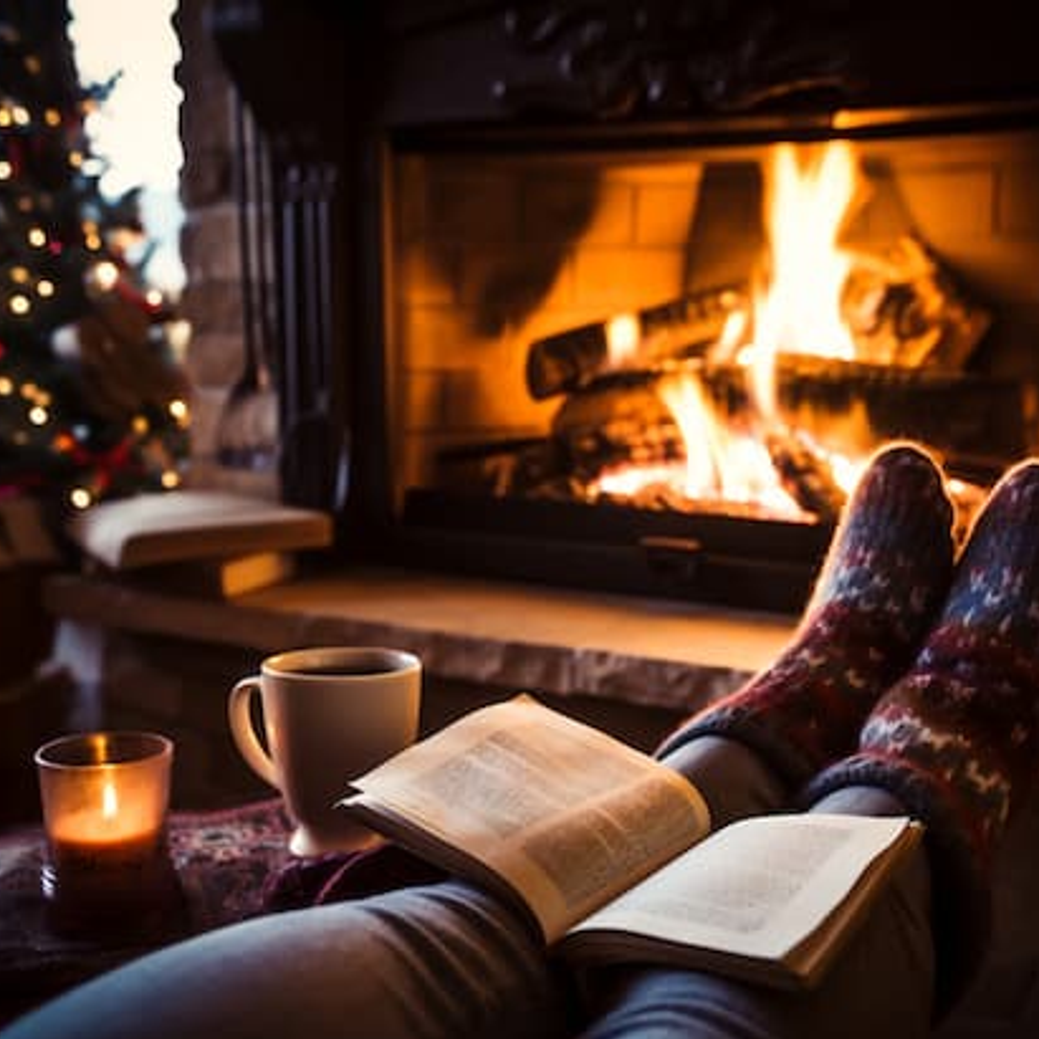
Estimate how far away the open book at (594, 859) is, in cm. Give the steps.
Edge pixels: (356, 779), (846, 936)
Real size ≈ 27.8 cm
Apparent size = √((846 - 356)² + (936 - 779)²) = 515 px
Focal length ≈ 1670 px
Distance = focal length × real size / apparent size = 1670 × 27.8 / 515 = 90.1 cm
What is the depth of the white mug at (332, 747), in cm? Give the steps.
Edge pixels: (324, 646), (324, 855)
Real size ≈ 12.8 cm
Apparent size = 855 - 646 = 209 px
Distance = focal length × real size / apparent size = 1670 × 12.8 / 209 = 102.3 cm
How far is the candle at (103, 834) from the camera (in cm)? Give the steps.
Edge pixels: (103, 731), (103, 915)
Real size ≈ 10.4 cm
Apparent size = 915 - 731 = 184 px
Distance = focal length × real size / apparent size = 1670 × 10.4 / 184 = 94.4 cm
